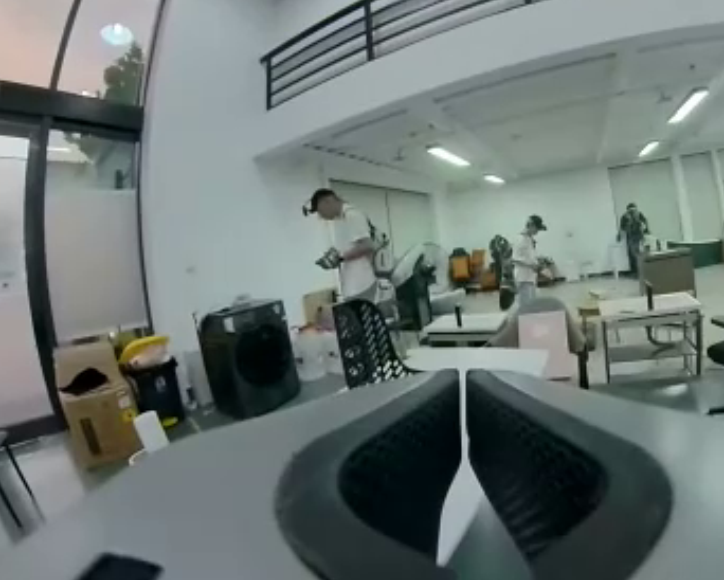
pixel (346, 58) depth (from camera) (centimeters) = 281
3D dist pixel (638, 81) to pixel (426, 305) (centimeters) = 437
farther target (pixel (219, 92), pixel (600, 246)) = pixel (600, 246)
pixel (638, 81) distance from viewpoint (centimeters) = 196
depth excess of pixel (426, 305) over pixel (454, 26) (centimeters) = 315
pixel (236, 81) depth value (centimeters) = 335
